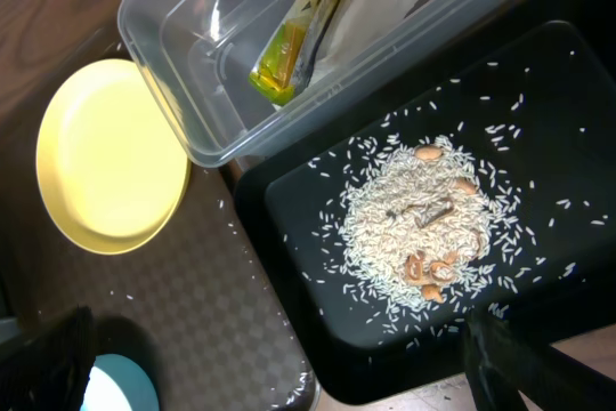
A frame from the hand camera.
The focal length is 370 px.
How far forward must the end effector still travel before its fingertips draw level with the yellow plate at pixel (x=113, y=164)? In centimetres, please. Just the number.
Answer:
28.1
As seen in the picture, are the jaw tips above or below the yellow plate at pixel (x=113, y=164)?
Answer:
below
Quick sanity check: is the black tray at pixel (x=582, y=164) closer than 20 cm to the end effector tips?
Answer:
no
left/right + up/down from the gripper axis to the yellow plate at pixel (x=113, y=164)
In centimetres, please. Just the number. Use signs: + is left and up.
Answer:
+16.3, -4.7
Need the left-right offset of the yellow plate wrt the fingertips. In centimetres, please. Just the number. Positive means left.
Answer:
+16.3
